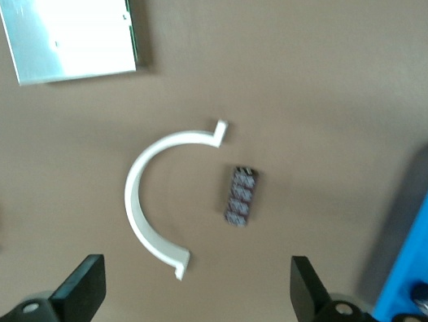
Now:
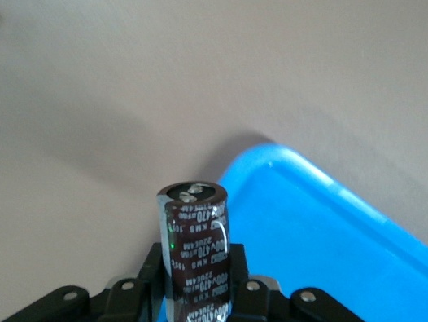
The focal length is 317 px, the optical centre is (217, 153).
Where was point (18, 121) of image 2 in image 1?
[265, 186]
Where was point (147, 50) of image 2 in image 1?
[341, 109]
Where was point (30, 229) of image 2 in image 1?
[289, 253]
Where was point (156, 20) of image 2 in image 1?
[342, 87]
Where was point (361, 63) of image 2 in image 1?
out of view
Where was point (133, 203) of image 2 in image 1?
[357, 216]
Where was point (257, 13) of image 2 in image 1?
[418, 51]
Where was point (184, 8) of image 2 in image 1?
[360, 70]
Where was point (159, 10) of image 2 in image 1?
[342, 78]
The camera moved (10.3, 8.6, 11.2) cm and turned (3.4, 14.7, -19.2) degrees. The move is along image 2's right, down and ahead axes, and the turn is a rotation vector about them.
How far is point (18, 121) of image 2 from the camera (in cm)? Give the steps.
Same point in image 1: (265, 186)
Lens distortion: small
With the camera's turn undone = (265, 186) rotated by (-3.4, -14.7, 19.2) degrees = (168, 205)
Disparity in x = 168 - 18 = 150 px
Pixels from centre = 168 - 217 = -49 px
Depth = (focal length * move right - pixels from centre * move ahead) / disparity = (317 * 10.3 - (-49) * 11.2) / 150 = (3265.1 - (-548.8)) / 150 = 3813.9 / 150 = 25.4 cm
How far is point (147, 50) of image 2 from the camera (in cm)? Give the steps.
Same point in image 1: (341, 109)
Lens distortion: small
With the camera's turn undone = (341, 109) rotated by (-3.4, -14.7, 19.2) degrees = (259, 157)
Disparity in x = 259 - 147 = 112 px
Pixels from centre = 259 - 217 = 42 px
Depth = (focal length * move right - pixels from centre * move ahead) / disparity = (317 * 10.3 - 42 * 11.2) / 112 = (3265.1 - 470.4) / 112 = 2794.7 / 112 = 25.0 cm
